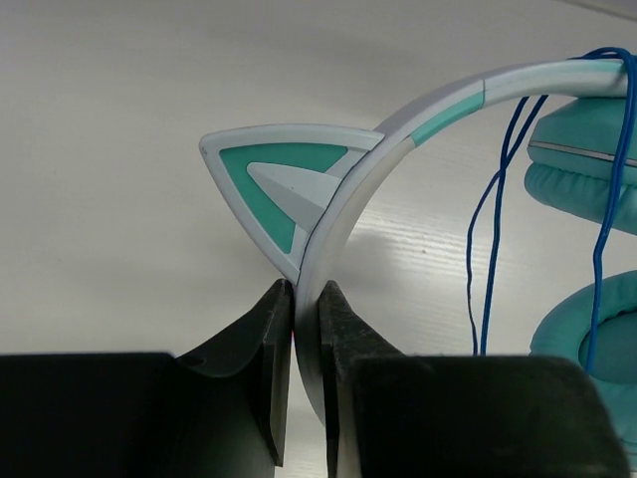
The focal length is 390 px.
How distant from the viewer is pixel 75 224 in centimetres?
30.9

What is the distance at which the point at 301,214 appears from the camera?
4.58 inches

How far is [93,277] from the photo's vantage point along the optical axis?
0.31 metres

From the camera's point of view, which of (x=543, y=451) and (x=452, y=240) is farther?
(x=452, y=240)

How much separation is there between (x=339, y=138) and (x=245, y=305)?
0.761 ft

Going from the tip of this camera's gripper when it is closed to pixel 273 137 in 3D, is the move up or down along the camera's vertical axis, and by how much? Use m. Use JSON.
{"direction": "up", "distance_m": 0.046}

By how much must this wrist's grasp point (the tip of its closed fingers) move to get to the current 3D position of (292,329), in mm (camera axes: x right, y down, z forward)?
(-4, 12, -18)

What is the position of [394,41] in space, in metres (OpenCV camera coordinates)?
(0.069, -0.193, 0.367)

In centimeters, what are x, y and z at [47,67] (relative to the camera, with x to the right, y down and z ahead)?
(-22.9, -14.8, 32.2)

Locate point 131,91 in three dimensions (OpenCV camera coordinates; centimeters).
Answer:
(-16.1, -13.0, 32.8)

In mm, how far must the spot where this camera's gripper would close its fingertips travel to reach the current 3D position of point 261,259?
180

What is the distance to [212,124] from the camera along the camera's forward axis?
0.33 metres

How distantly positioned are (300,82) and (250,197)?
26.9cm

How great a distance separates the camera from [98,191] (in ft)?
1.03

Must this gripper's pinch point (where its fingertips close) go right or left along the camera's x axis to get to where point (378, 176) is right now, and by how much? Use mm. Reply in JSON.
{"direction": "right", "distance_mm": 23}

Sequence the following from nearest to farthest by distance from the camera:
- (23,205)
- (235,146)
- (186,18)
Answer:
(235,146), (23,205), (186,18)

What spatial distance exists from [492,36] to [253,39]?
0.23 metres

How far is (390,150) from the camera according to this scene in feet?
0.36

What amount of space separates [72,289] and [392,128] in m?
0.30

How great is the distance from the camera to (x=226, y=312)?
315 millimetres

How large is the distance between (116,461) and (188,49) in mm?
376

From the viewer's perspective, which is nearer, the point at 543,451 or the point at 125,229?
the point at 543,451

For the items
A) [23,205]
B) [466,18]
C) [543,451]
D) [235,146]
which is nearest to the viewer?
[543,451]

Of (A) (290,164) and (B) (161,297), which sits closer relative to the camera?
(A) (290,164)

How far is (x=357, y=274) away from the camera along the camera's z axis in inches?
13.09

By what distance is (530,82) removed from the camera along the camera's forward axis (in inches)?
4.22

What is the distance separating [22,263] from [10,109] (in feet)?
0.42
